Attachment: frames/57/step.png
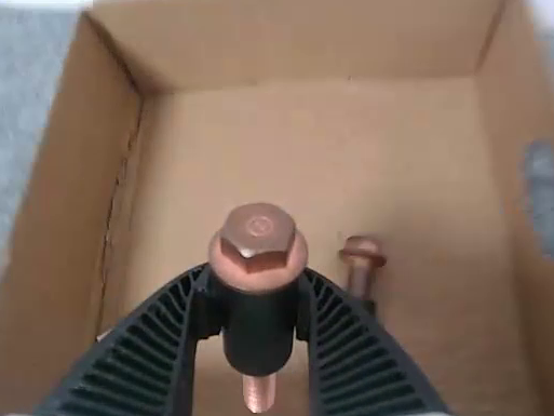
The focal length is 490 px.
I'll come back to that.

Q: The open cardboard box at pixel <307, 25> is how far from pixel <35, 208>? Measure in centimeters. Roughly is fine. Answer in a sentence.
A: The Euclidean distance from pixel <35, 208> to the open cardboard box at pixel <307, 25> measures 14 cm.
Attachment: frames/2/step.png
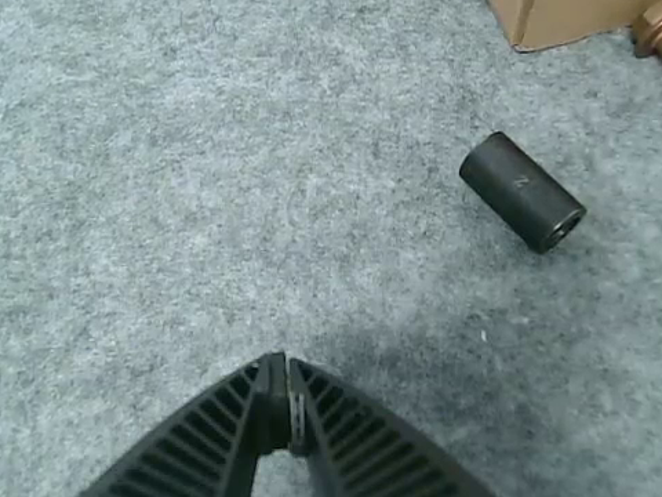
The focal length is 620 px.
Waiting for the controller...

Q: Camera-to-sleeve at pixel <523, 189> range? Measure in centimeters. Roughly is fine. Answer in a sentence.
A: From the viewpoint of this photo, the sleeve at pixel <523, 189> is 18 cm away.
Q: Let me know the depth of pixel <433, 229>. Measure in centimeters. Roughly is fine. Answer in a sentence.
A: From the viewpoint of this photo, pixel <433, 229> is 19 cm away.
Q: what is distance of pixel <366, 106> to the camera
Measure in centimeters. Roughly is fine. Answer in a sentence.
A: Looking through the camera, pixel <366, 106> is about 21 cm away.
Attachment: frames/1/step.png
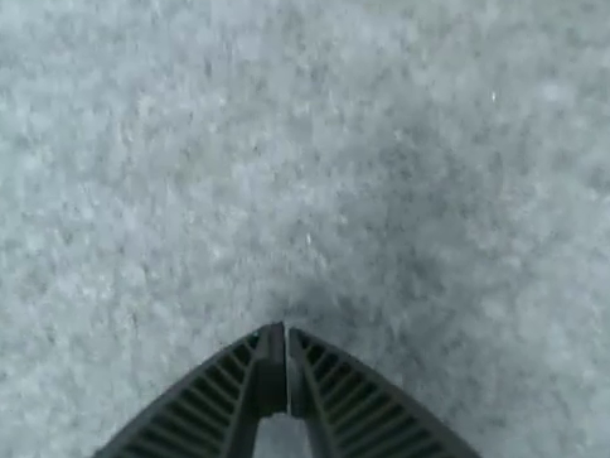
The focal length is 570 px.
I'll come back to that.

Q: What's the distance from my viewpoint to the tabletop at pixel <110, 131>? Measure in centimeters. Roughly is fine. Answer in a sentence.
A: From the viewpoint of this photo, the tabletop at pixel <110, 131> is 18 cm away.
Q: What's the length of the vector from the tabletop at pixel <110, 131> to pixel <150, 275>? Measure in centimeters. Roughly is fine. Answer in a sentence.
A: The tabletop at pixel <110, 131> and pixel <150, 275> are 5 cm apart.
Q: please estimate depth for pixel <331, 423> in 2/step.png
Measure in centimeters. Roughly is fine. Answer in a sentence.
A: In camera coordinates, pixel <331, 423> in 2/step.png has a depth of 11 cm.
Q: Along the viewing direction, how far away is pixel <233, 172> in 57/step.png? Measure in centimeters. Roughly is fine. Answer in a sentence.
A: The depth at pixel <233, 172> in 57/step.png is 26 cm.
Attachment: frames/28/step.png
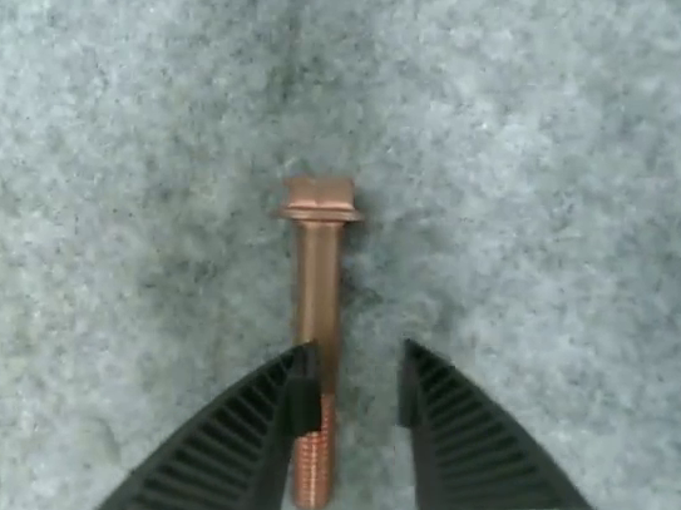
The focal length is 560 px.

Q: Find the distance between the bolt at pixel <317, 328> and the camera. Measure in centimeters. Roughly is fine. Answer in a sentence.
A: Measured from the camera, the bolt at pixel <317, 328> is 13 cm away.
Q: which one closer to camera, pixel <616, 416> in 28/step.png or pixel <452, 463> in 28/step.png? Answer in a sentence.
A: Comparing how far pixel <616, 416> in 28/step.png and pixel <452, 463> in 28/step.png are from the camera, the nearer is pixel <452, 463> in 28/step.png.
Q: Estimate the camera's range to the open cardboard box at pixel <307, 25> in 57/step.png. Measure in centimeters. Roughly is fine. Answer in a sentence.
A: By my estimate, the open cardboard box at pixel <307, 25> in 57/step.png is 23 cm from the camera.
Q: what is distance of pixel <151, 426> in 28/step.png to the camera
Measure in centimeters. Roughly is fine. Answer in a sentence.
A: The depth of pixel <151, 426> in 28/step.png is 14 cm.
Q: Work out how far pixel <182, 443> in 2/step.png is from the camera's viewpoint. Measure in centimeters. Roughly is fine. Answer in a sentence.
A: The z-distance from the camera to pixel <182, 443> in 2/step.png is 10 cm.
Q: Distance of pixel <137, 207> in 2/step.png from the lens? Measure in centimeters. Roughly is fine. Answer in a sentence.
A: The camera's distance to pixel <137, 207> in 2/step.png comes out to 20 cm.
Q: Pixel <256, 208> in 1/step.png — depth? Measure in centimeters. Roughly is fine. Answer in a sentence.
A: Measured from the camera, pixel <256, 208> in 1/step.png is 18 cm away.
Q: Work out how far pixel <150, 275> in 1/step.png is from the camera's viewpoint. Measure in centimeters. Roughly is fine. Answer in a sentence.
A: The camera sees pixel <150, 275> in 1/step.png at a depth of 17 cm.
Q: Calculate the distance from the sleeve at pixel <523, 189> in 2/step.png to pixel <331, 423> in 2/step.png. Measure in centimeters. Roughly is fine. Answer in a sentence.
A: Pixel <331, 423> in 2/step.png lies at a distance from the sleeve at pixel <523, 189> in 2/step.png of about 10 cm.
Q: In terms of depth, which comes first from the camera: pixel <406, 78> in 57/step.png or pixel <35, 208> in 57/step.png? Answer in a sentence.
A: Depth-wise, of pixel <406, 78> in 57/step.png and pixel <35, 208> in 57/step.png, the nearer is pixel <35, 208> in 57/step.png.
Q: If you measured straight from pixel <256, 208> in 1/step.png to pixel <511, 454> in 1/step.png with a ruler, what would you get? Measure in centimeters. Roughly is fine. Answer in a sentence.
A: distance from pixel <256, 208> in 1/step.png to pixel <511, 454> in 1/step.png is roughly 10 cm
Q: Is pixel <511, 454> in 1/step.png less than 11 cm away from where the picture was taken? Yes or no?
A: no
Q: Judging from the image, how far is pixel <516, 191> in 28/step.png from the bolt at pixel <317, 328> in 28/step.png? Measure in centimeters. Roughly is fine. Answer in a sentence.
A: Between pixel <516, 191> in 28/step.png and the bolt at pixel <317, 328> in 28/step.png, the distance is 6 cm.
